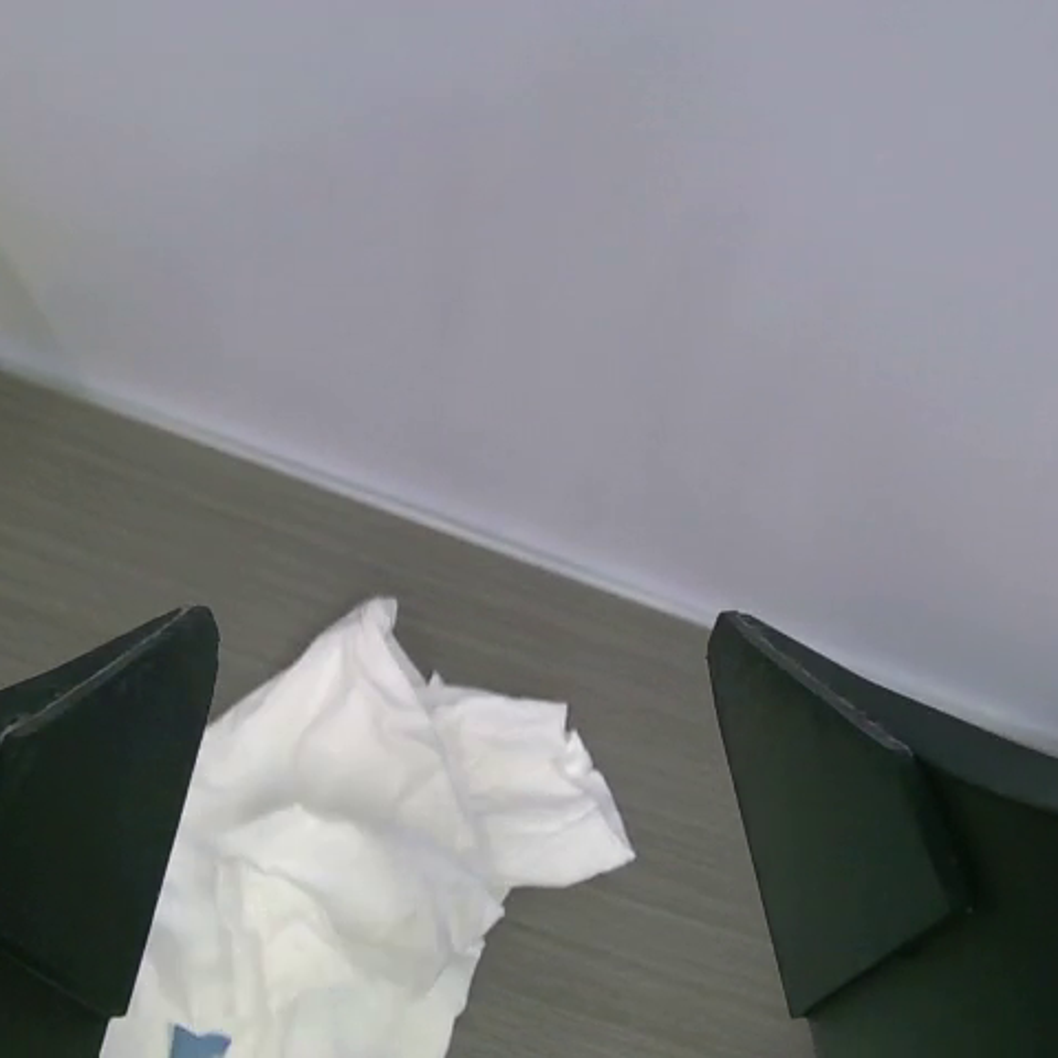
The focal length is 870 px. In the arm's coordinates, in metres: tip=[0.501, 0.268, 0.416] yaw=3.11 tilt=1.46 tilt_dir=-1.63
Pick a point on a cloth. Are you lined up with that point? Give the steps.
Cloth: pixel (373, 803)
Where the gripper would land if lowered straight down: (332, 942)
Error right in the picture: about 0.017 m
Error up in the picture: about 0.072 m
Picture right, in the arm's axes = (cos(yaw), sin(yaw)) = (cos(3.11), sin(3.11)) = (-1.000, 0.032)
Picture up, in the arm's axes = (-sin(yaw), cos(yaw)) = (-0.032, -1.000)
Move = error right * picture right + error up * picture up = 0.017 * (-1.000, 0.032) + 0.072 * (-0.032, -1.000) = (-0.019, -0.071) m
Target = tip + move = (0.501, 0.268) + (-0.019, -0.071) = (0.482, 0.197) m
Length of the move = sqrt((-0.019)^2 + (-0.071)^2) = 0.073 m
Lined up (within 0.02 m)? 0.073 >= 0.02, so no
